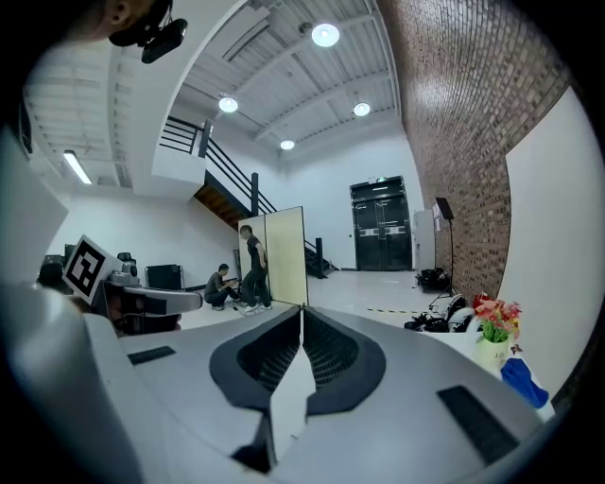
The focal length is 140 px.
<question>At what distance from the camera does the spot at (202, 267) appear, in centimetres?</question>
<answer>About 360.0cm</answer>
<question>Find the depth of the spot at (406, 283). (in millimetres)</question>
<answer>About 3057mm</answer>
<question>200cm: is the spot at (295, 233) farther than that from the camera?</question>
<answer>Yes</answer>
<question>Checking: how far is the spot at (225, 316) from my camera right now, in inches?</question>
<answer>About 81.4in</answer>
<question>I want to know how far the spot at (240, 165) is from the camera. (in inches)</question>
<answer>About 184.7in</answer>
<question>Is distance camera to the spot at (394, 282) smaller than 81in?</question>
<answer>No</answer>
